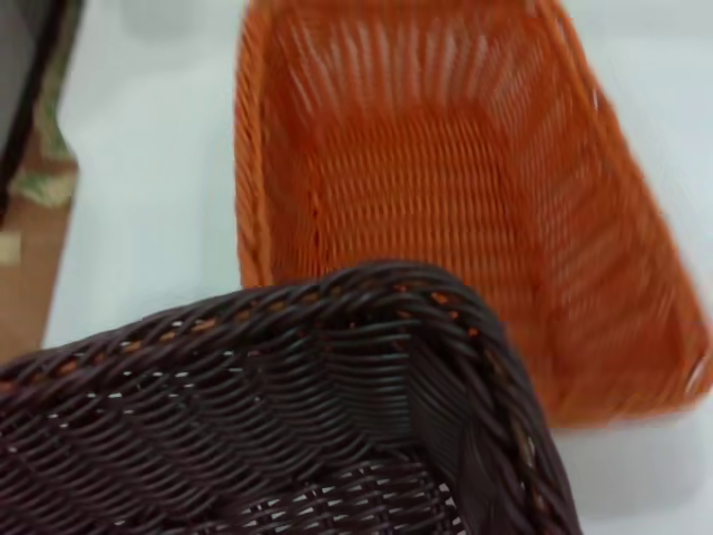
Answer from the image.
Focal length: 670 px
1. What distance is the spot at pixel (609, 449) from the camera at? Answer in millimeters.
About 383 millimeters.
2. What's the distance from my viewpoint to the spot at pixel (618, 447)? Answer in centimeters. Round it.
It's roughly 38 centimeters from the lens.
